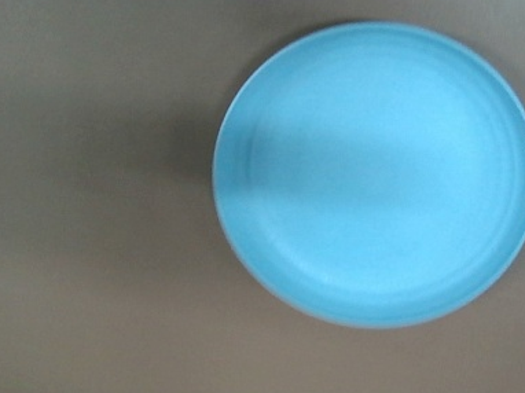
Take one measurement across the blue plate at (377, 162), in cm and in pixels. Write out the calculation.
Actual size ≈ 19.6 cm
Edges: (376, 22), (376, 326)
Apparent size = 326 - 22 = 304 px
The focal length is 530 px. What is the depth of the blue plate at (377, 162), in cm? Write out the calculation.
Distance = focal length · actual size / apparent size = 530 · 19.6 / 304 = 34.2 cm
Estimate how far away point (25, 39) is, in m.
0.318
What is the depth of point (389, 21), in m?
0.295
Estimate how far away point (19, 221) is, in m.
0.386
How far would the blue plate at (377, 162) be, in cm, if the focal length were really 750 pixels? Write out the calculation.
Distance = focal length · actual size / apparent size = 750 · 19.6 / 304 = 48.4 cm
